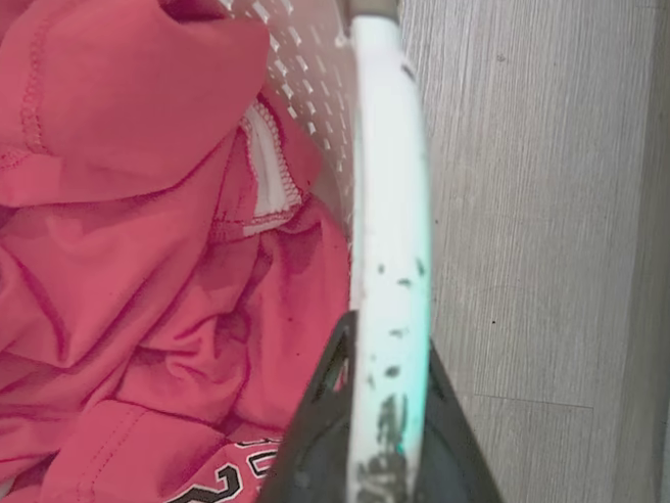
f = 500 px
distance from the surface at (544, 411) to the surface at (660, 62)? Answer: Measured in 3D, the distance from the surface at (544, 411) to the surface at (660, 62) is 10 inches.
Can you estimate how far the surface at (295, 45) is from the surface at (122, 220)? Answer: The actual distance between the surface at (122, 220) and the surface at (295, 45) is close to 3 inches.
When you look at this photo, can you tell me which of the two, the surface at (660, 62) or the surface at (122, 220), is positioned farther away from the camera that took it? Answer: Of the surface at (660, 62) and the surface at (122, 220), the one with the larger depth is the surface at (660, 62).
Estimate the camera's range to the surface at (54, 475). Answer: The camera sees the surface at (54, 475) at a depth of 7 inches.
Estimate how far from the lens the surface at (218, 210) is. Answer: The distance between the lens and the surface at (218, 210) is 8 inches.
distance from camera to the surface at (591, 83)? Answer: From the lens, the surface at (591, 83) is about 14 inches away.
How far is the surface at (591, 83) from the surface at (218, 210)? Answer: A straight line from the surface at (591, 83) to the surface at (218, 210) would be 12 inches long.
